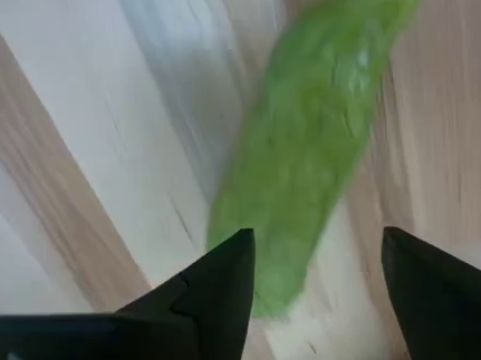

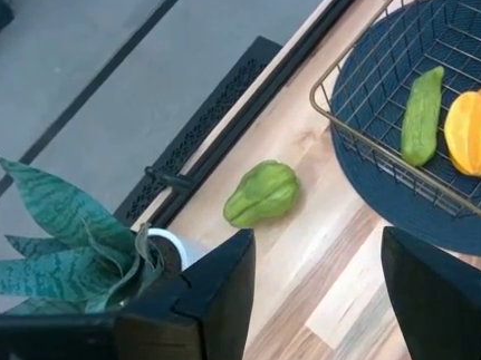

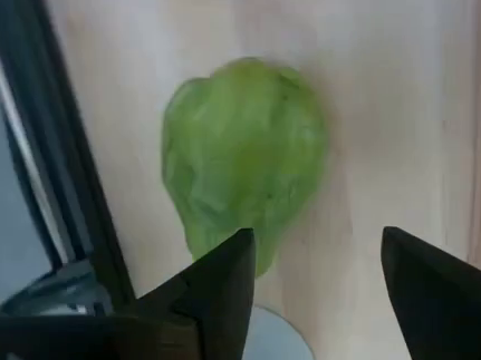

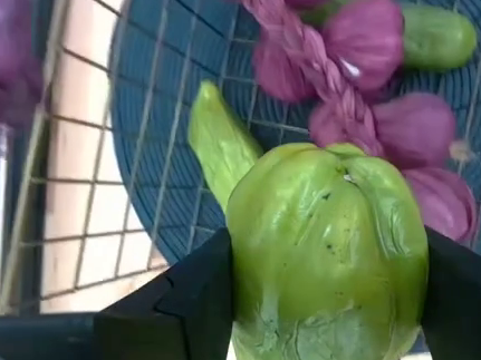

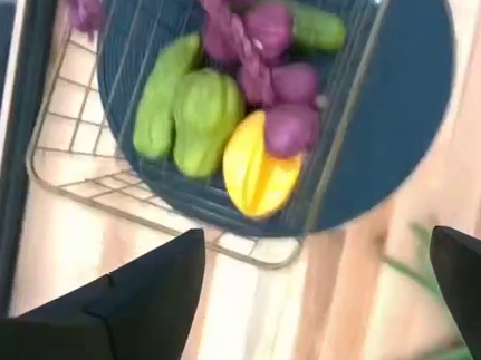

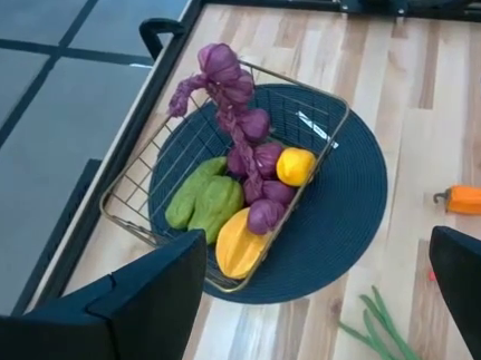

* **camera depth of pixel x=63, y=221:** 97.4 centimetres
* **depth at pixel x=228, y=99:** 51.2 centimetres
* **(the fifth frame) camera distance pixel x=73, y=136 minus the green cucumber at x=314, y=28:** 8.5 centimetres
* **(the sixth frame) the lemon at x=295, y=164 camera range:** 49.4 centimetres
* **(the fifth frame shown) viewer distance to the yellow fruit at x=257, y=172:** 32.8 centimetres
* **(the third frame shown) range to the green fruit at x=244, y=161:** 12.9 centimetres
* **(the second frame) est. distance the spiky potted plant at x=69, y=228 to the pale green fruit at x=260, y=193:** 19.9 centimetres
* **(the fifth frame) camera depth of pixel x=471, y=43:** 34.6 centimetres
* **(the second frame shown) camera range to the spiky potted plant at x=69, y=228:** 34.9 centimetres
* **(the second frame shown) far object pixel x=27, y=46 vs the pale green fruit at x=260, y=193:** Pixel x=27, y=46
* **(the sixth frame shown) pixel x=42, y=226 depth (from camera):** 167.9 centimetres
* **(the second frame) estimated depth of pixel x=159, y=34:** 190.8 centimetres
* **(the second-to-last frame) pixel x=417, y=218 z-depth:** 36.1 centimetres
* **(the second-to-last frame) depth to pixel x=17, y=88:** 42.3 centimetres
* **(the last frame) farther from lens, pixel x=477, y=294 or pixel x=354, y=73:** Pixel x=354, y=73
